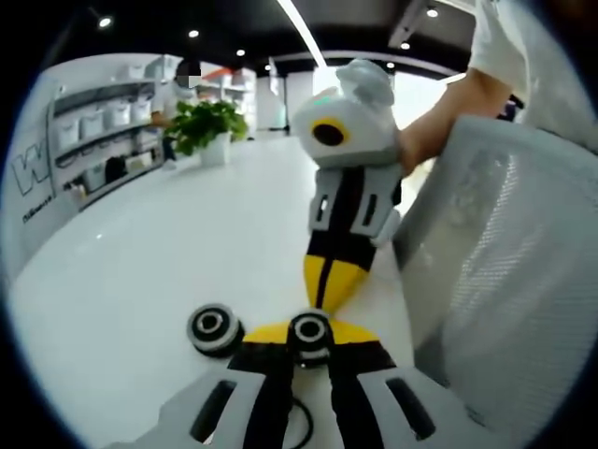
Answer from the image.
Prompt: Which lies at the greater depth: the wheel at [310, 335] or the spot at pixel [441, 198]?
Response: the spot at pixel [441, 198]

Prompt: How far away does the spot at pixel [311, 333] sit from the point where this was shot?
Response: 12.1 centimetres

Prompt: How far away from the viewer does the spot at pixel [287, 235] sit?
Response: 25.9 centimetres

